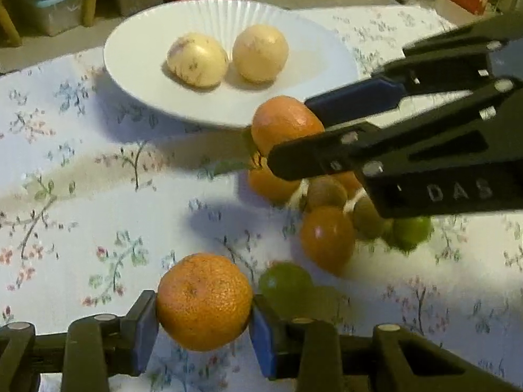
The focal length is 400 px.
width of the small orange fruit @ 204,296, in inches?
1.4 inches.
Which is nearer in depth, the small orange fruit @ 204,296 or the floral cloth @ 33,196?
The small orange fruit.
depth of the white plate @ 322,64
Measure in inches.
12.7 inches.
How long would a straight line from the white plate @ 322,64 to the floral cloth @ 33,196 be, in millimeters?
260 millimeters.
